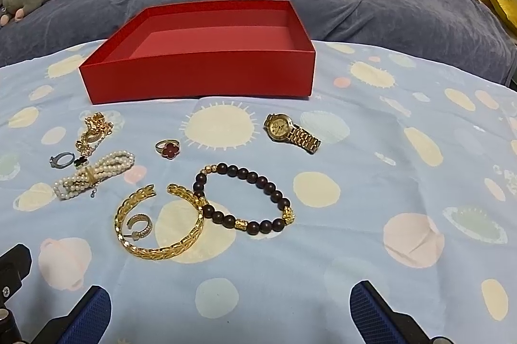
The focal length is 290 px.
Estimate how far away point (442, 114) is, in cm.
26.7
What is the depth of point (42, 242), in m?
0.179
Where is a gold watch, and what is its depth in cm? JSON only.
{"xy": [292, 131], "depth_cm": 23.5}
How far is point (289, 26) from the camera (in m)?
0.392
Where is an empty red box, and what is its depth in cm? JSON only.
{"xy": [199, 78], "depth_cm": 26.6}
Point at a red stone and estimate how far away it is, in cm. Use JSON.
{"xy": [169, 149], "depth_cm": 23.5}
